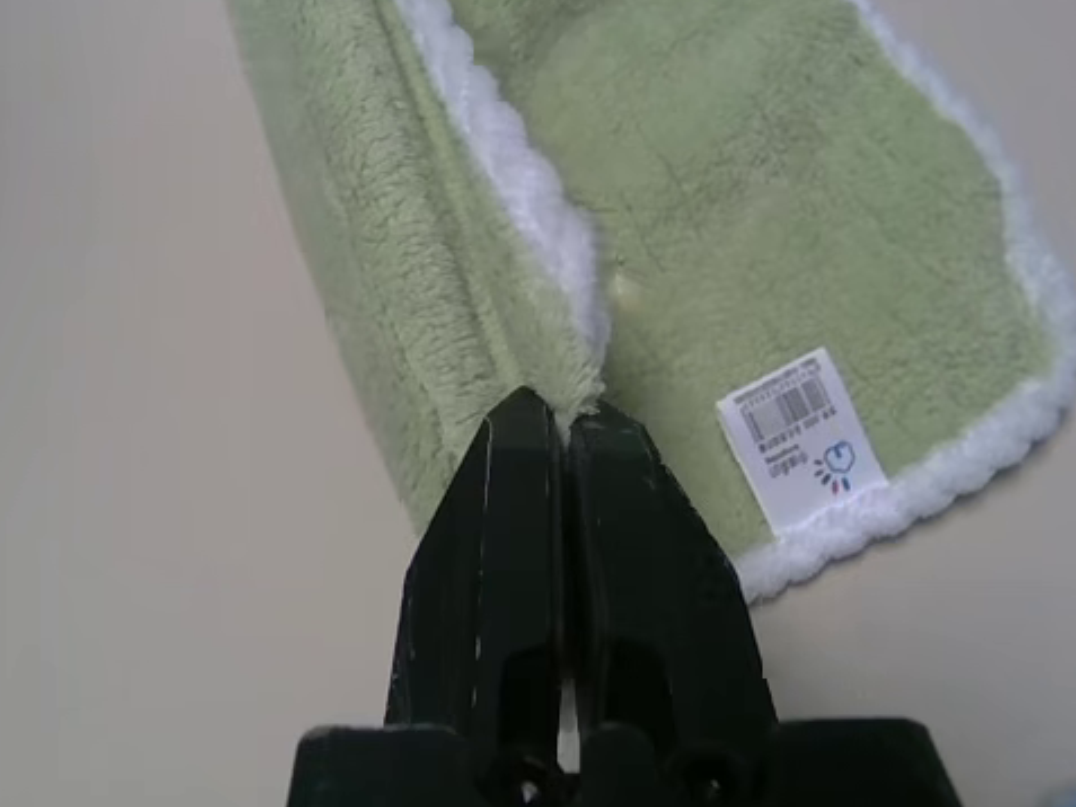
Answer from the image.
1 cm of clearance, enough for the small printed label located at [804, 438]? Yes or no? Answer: no
